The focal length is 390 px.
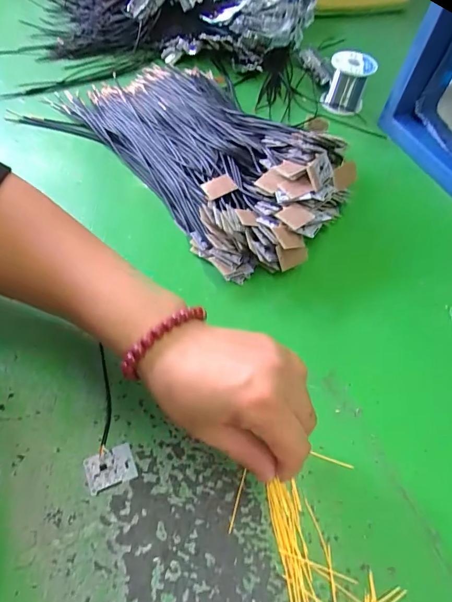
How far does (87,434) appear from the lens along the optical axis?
11.08 inches

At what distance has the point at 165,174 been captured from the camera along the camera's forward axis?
0.442 m

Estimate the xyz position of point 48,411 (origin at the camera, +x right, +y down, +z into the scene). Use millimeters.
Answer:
(-133, 83, 289)

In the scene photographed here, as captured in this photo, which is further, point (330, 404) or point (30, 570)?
point (330, 404)

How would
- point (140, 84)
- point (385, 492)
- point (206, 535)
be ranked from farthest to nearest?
1. point (140, 84)
2. point (385, 492)
3. point (206, 535)

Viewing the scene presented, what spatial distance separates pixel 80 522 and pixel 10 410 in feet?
0.319

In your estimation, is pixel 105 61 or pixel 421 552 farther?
pixel 105 61

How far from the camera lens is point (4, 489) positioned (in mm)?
258

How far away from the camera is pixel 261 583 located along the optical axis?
0.790ft

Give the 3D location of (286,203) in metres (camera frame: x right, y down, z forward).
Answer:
(0.058, -0.094, 0.372)

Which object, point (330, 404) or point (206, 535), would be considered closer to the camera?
point (206, 535)

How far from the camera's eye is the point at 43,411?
28.8 cm

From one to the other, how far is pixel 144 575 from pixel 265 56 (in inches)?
26.32

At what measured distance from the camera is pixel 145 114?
0.510 metres

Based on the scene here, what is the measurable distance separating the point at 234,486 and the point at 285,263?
0.201 metres

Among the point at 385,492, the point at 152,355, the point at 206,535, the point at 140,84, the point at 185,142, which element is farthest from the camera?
the point at 140,84

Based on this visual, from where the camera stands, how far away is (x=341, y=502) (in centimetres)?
27.3

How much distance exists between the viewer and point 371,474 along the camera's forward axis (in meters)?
0.285

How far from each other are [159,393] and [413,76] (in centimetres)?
49.4

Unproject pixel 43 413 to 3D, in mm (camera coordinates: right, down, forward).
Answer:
(-136, 84, 287)

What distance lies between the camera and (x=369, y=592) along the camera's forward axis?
0.243m

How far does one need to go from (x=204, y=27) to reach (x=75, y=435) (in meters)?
0.632

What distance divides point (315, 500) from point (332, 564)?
0.038 m
